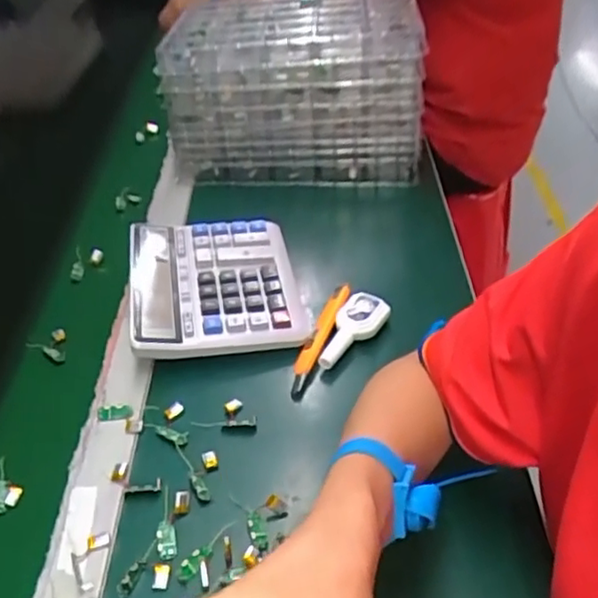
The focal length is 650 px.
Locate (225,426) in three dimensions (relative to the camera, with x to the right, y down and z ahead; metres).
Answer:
(-0.059, 0.102, 0.516)

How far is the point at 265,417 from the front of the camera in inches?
20.75

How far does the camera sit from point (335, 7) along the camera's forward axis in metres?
0.777

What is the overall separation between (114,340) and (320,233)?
0.278 metres

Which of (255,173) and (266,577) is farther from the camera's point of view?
(255,173)

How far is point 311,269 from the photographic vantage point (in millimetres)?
748

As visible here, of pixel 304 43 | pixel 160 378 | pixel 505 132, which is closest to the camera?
pixel 160 378

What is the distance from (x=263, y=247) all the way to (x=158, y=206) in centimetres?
19.4

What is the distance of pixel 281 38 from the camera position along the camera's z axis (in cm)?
71.1

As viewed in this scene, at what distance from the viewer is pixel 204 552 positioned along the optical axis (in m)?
0.435

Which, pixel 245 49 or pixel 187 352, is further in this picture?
pixel 245 49

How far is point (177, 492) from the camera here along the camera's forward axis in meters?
0.460

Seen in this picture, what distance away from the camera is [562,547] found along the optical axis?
315 mm

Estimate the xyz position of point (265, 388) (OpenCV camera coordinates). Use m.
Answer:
(-0.029, 0.076, 0.548)

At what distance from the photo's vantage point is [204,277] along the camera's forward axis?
24.05 inches

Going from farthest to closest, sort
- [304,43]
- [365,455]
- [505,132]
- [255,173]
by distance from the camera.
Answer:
[505,132] → [255,173] → [304,43] → [365,455]

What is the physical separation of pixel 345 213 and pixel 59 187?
494mm

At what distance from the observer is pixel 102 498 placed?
0.474 meters

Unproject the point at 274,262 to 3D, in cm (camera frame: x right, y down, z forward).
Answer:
(-2.4, -3.5, 63.6)

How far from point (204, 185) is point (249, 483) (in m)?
0.426

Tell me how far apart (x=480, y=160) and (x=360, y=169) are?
0.483 meters

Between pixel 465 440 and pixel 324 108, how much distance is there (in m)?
0.465
